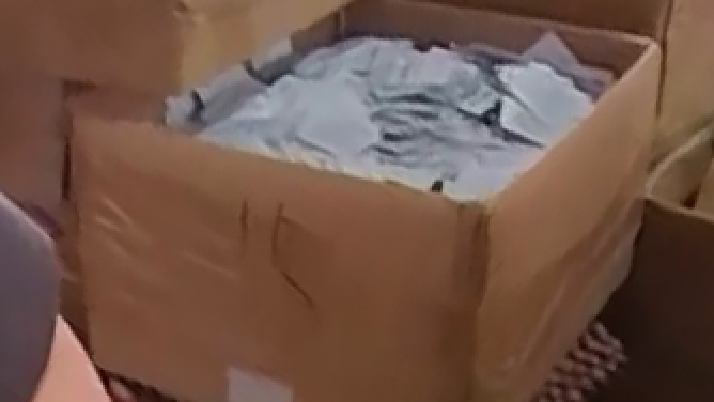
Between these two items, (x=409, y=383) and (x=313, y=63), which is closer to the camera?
(x=409, y=383)

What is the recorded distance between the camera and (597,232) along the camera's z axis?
2.765ft

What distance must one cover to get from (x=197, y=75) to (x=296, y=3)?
0.203 meters

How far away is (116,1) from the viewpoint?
77.4 cm

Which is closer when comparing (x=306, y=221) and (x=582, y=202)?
(x=306, y=221)

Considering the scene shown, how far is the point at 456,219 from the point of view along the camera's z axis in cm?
69.6

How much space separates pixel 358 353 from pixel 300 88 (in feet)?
0.904

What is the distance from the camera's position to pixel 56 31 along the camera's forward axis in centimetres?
80.0

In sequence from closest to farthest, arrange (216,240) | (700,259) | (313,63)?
(216,240) < (700,259) < (313,63)

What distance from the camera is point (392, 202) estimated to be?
2.312 ft

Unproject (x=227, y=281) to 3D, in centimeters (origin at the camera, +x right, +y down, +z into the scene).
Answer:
(-7.8, 4.9, 78.3)

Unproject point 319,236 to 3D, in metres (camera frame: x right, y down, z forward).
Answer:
(-0.021, 0.020, 0.724)

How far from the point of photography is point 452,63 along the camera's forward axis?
3.147 ft

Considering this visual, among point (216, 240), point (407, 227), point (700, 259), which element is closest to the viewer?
point (407, 227)

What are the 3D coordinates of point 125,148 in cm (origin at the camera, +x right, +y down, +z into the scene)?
(-14.5, -3.3, 80.8)

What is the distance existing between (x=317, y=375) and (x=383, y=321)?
6.9 cm

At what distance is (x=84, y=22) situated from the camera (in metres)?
0.789

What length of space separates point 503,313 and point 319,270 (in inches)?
5.69

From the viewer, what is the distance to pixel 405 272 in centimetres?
71.1

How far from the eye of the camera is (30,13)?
80.5 cm

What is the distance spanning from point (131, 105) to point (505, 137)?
0.868 feet

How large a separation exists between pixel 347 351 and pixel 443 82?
10.49 inches

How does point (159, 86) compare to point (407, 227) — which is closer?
point (407, 227)
